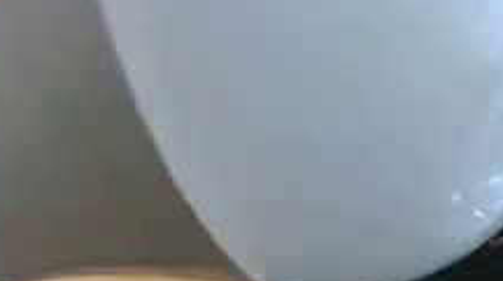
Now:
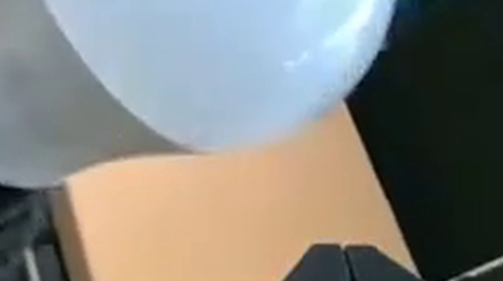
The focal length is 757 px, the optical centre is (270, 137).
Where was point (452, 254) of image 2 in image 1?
hidden
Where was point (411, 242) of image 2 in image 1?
hidden
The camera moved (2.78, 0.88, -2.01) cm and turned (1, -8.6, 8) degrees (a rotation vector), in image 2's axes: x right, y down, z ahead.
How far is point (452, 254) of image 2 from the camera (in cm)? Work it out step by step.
Same point in image 1: hidden, so can't triangulate
Depth by eye: about 124.4 cm
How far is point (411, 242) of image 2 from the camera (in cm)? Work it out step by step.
Same point in image 1: hidden, so can't triangulate
Depth by eye: about 128.7 cm
